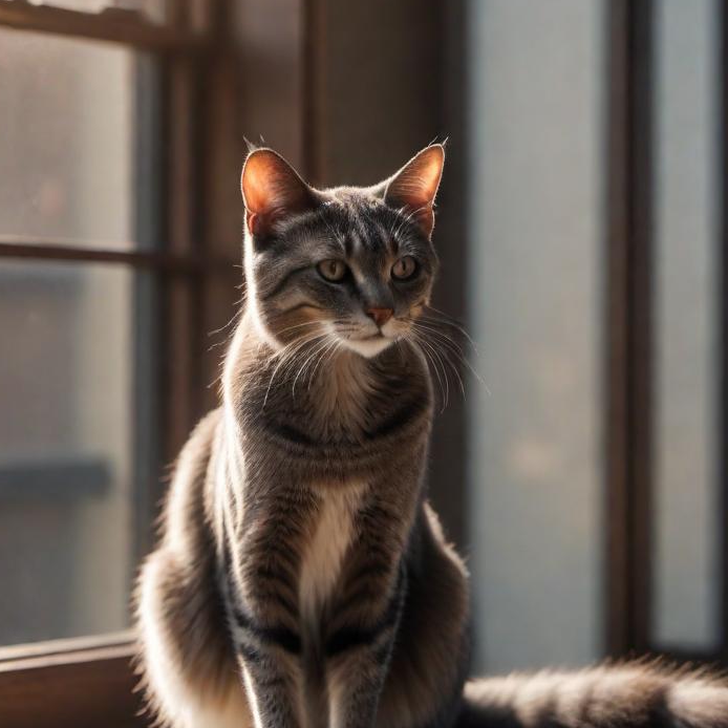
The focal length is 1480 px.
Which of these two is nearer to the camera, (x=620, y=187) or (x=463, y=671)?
(x=463, y=671)

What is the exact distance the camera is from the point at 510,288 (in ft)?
8.96

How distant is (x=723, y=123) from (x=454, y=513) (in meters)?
0.85

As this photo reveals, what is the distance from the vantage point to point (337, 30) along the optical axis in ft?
8.28

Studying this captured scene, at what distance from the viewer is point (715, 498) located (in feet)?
8.52

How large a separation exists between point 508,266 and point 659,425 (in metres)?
0.40

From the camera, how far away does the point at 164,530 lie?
7.51 ft

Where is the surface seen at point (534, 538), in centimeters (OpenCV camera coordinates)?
(31, 32, 271)

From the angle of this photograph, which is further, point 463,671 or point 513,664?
point 513,664

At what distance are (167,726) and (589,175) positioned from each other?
1236 mm

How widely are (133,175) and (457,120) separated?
0.65 metres

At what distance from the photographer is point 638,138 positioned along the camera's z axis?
2621mm

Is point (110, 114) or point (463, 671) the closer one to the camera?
point (463, 671)

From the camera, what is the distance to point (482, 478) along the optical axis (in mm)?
2752

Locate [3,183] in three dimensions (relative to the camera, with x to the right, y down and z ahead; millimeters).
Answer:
(-558, -280, 2278)

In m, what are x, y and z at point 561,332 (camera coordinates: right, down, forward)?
(0.36, -0.06, 2.69)

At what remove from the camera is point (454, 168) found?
9.09 feet

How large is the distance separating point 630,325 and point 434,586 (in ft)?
2.69

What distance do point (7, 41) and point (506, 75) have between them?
94cm

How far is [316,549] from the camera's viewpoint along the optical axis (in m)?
1.81

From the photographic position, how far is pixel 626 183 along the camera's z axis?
2.62 metres
